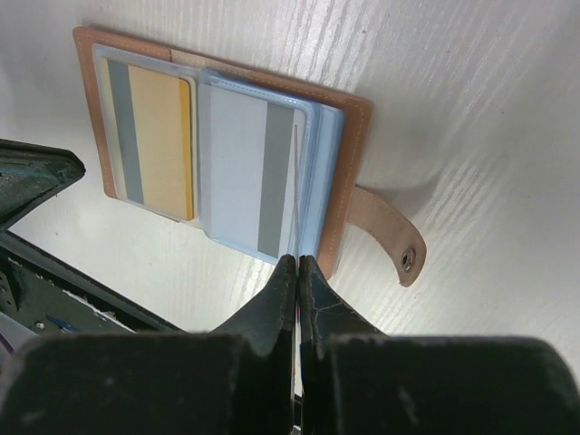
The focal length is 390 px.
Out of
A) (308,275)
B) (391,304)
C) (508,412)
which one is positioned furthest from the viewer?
(391,304)

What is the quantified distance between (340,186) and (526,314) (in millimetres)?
109

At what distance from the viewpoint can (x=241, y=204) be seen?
0.210 meters

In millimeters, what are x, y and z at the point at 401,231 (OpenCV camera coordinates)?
(51, 6, 178)

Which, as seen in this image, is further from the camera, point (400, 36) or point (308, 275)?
point (400, 36)

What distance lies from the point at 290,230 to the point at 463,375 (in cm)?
17.5

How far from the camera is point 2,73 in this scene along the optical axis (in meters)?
0.254

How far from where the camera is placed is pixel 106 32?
200 mm

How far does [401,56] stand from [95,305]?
34.8 centimetres

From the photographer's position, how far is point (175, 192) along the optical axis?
9.10 inches

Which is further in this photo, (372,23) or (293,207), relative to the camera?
(293,207)

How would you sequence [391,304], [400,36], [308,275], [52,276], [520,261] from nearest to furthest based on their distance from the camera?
[308,275] < [400,36] < [520,261] < [391,304] < [52,276]

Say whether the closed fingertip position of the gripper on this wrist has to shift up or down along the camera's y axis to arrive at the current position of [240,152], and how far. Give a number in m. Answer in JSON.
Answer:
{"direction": "up", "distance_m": 0.049}

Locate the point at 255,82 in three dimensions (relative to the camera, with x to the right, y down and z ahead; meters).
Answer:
(-0.016, -0.062, 0.180)

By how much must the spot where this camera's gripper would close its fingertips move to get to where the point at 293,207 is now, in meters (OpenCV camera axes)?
(-0.001, -0.023, 0.047)

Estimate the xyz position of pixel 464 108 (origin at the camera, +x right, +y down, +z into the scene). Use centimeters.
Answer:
(6.8, -4.3, 15.0)

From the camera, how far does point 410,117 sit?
160 mm

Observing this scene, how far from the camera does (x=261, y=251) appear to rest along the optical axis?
22.1 cm

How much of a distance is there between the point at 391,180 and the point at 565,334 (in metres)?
0.112

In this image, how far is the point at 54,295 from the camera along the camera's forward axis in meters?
0.388

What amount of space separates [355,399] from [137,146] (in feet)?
0.726

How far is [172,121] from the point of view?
8.04 inches

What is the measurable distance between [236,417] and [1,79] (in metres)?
0.306

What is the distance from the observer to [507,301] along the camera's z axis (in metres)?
0.185

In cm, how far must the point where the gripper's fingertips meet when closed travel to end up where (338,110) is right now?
6.7

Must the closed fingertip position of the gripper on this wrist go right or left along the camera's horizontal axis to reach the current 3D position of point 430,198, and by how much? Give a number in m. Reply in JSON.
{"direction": "right", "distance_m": 0.060}

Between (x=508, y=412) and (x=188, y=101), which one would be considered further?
(x=188, y=101)
